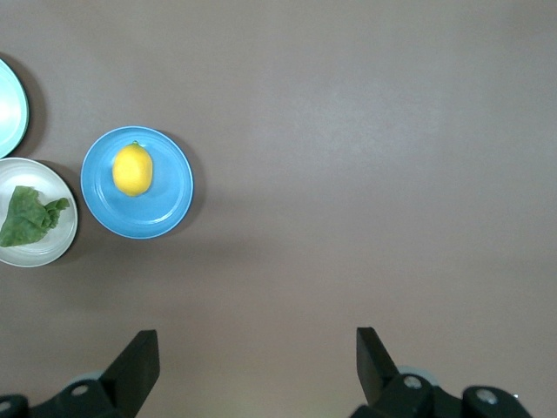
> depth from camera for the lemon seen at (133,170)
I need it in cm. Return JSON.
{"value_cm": 54}
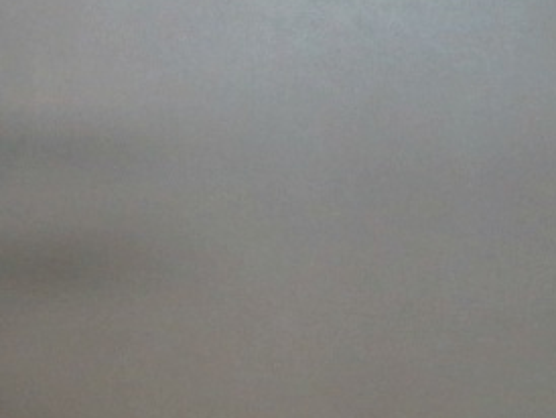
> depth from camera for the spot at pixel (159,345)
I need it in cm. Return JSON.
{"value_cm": 63}
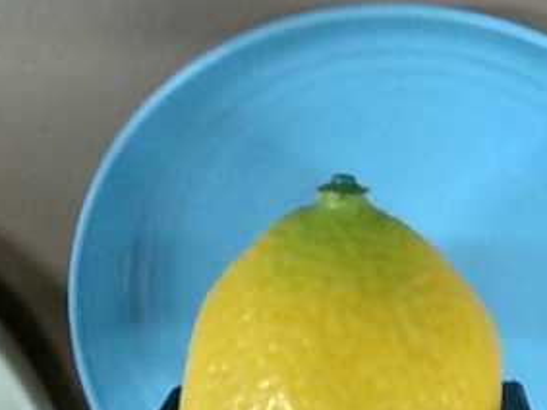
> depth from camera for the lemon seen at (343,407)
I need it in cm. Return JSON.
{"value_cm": 11}
